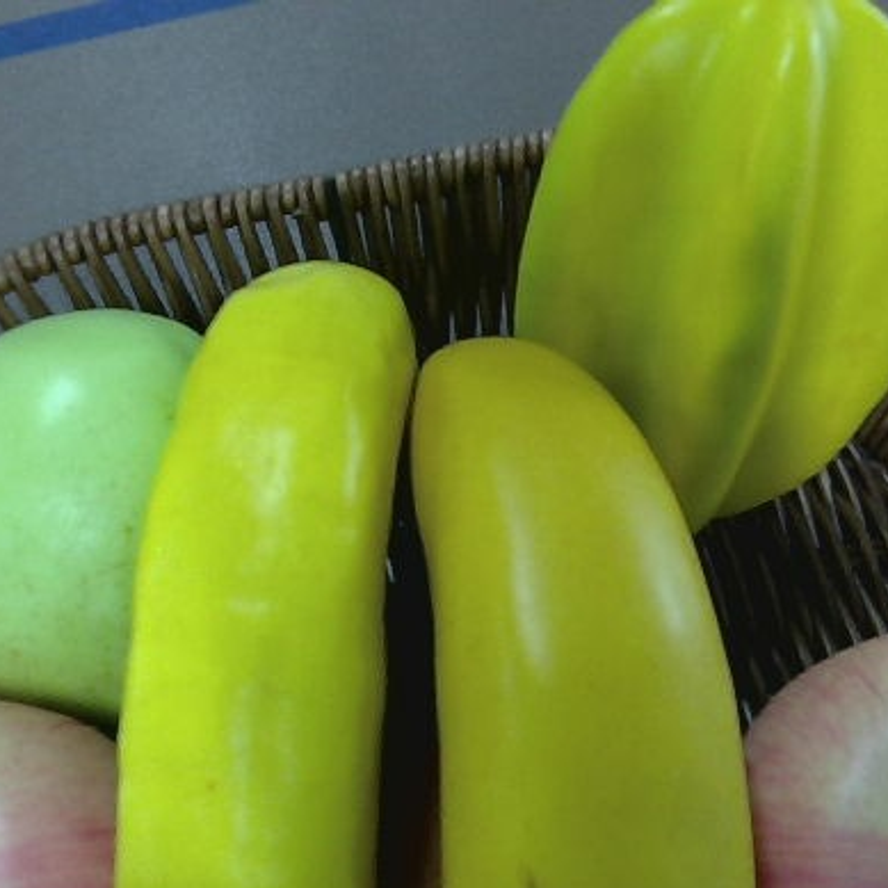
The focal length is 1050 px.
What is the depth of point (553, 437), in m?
0.148
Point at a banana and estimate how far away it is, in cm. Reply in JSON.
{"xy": [596, 820], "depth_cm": 12.4}
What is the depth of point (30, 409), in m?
0.176
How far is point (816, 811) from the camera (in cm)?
15.0
